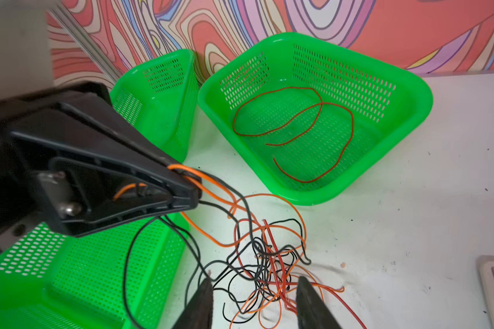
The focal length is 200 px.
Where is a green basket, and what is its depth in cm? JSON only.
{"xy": [386, 97], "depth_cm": 32.4}
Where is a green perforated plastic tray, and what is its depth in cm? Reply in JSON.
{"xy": [51, 303], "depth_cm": 37.6}
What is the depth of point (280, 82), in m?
0.51
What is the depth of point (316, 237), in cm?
31.0
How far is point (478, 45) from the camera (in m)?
0.37
